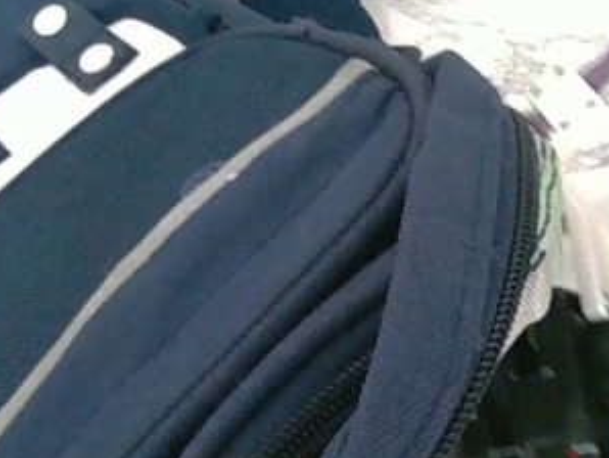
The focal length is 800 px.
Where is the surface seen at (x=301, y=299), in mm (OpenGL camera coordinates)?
(-1, -14, -160)

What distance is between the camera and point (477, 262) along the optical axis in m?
0.135

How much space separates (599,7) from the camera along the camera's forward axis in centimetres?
46.6

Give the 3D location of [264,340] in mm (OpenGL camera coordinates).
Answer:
(-8, -22, -155)

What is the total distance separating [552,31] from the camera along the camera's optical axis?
455 millimetres

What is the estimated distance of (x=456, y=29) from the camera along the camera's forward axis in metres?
0.448

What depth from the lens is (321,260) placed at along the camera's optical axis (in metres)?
0.163

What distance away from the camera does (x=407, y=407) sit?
117mm

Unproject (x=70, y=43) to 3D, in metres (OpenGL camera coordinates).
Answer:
(-0.090, 0.070, -0.315)

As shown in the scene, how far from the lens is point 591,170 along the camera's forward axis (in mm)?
415

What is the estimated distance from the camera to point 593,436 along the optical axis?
206 mm

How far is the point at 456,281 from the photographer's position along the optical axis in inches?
5.20
